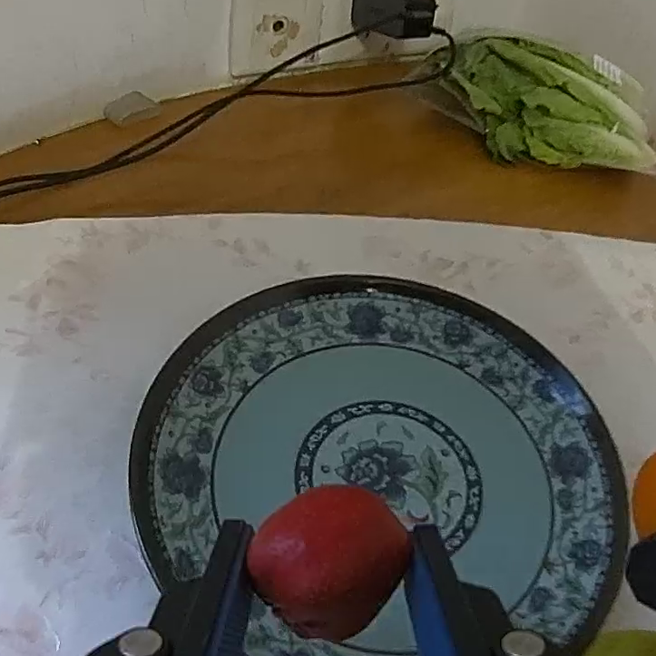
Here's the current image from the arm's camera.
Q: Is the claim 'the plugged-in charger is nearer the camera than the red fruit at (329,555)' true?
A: no
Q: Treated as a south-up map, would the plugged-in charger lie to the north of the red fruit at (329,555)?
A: no
